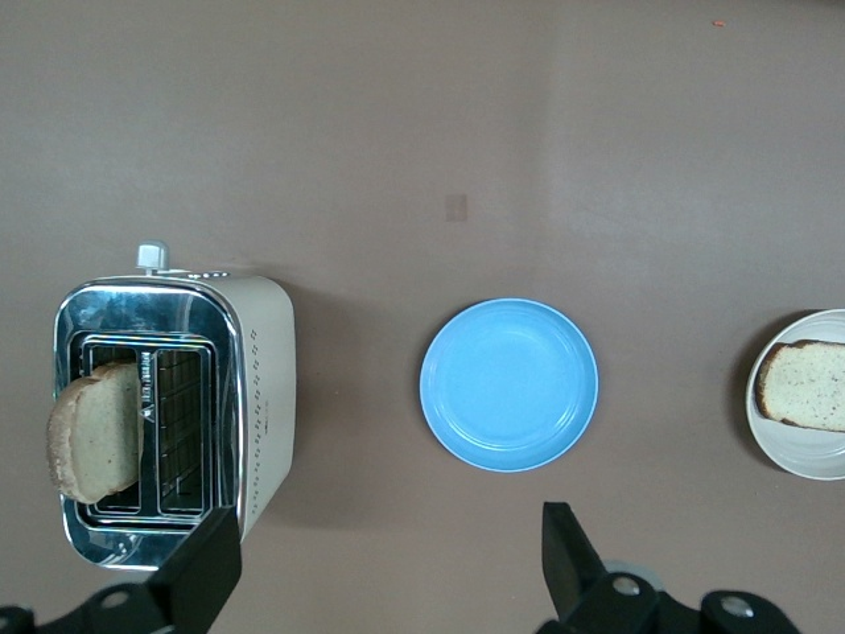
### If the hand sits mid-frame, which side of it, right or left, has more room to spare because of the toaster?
right

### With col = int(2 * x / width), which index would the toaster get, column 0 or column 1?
column 0

